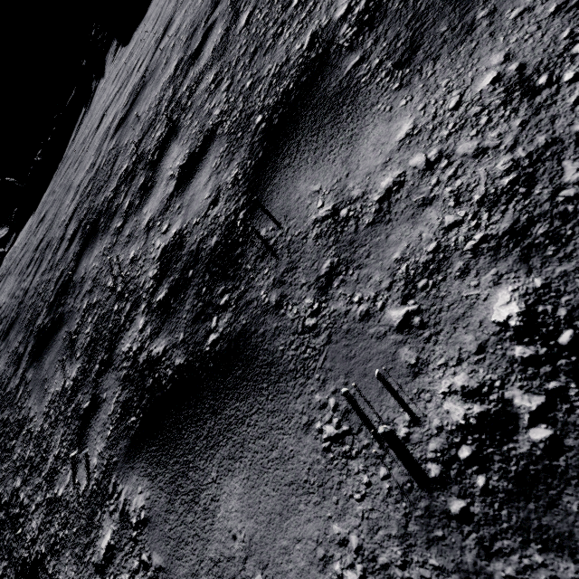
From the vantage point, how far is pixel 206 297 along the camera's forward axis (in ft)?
5.69

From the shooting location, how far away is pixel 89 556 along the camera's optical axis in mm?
1782

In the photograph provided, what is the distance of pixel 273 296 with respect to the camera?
1349 millimetres

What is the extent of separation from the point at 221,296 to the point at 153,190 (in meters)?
2.04

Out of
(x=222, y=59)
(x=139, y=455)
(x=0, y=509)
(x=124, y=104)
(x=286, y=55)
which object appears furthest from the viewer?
(x=124, y=104)

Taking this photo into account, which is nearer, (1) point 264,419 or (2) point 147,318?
(1) point 264,419

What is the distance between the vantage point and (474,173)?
896 millimetres

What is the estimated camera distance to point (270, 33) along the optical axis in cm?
221

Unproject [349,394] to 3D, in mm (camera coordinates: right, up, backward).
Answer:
(200, -351, -963)

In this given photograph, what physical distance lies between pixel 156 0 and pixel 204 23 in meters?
10.2

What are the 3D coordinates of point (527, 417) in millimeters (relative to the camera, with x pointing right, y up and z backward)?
(544, -292, -660)

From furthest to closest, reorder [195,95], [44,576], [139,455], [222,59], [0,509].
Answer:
[0,509]
[195,95]
[222,59]
[44,576]
[139,455]

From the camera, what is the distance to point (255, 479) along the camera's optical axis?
1121 millimetres

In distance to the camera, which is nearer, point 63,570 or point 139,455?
point 139,455

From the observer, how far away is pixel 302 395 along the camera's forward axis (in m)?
1.09

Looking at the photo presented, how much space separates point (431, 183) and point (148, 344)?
6.53ft

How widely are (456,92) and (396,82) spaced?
30 cm

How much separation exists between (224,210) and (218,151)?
643mm

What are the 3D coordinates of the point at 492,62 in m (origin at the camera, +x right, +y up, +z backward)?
(0.67, 0.75, -0.96)

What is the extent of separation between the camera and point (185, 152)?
2715 mm

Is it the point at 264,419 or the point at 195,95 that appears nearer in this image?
the point at 264,419

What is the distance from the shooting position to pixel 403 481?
2.59 feet

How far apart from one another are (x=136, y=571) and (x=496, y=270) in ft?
6.80
